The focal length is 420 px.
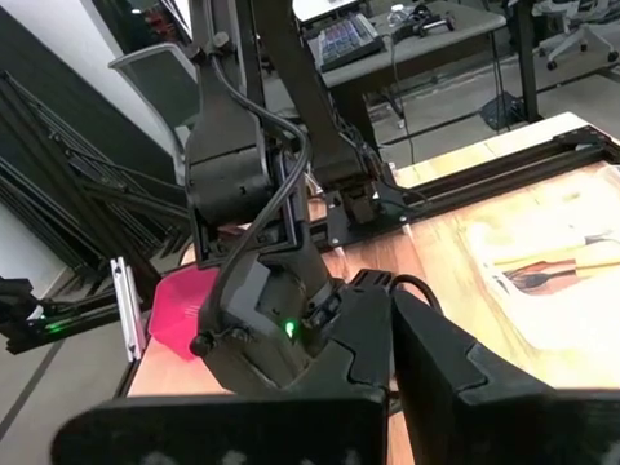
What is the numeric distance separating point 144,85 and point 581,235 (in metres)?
2.126

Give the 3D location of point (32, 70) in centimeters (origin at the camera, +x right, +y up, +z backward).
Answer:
(-162.0, 95.6, -264.1)

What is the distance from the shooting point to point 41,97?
8.495 ft

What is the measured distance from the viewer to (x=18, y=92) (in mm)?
547

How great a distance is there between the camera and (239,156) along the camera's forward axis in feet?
0.932

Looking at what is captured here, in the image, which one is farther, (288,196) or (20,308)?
(20,308)

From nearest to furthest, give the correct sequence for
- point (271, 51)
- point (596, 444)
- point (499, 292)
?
point (596, 444) → point (499, 292) → point (271, 51)

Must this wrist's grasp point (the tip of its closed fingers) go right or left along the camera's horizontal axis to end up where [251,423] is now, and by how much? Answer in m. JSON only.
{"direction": "left", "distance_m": 0.028}

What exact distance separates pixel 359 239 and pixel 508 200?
22.4 centimetres

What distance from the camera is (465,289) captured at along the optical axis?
0.477 meters

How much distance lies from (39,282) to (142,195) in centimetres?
274.5

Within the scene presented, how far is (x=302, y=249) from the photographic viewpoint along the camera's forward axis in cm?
30.5

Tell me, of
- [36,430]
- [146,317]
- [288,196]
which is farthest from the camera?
[36,430]

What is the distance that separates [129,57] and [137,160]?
3.621ft

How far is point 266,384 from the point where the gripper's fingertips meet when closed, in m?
0.183

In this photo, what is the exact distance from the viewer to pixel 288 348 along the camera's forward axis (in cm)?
27.2

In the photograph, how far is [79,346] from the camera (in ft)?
7.661

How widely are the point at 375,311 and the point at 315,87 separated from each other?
441mm

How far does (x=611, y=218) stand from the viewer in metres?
0.438

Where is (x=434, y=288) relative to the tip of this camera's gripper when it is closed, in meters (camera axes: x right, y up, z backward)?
(0.131, -0.051, -0.393)

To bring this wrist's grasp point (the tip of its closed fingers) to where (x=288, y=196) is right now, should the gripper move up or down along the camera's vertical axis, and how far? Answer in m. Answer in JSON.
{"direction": "up", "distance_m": 0.042}

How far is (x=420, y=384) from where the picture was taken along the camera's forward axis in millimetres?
73

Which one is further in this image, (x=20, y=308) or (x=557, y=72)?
(x=557, y=72)

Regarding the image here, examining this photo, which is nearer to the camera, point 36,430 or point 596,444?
point 596,444

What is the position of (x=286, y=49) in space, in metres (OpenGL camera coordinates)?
(-0.025, 0.198, -0.456)

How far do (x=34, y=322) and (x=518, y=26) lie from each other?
101.26 inches

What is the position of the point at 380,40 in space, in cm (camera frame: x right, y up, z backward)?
(16.6, 44.8, -95.9)
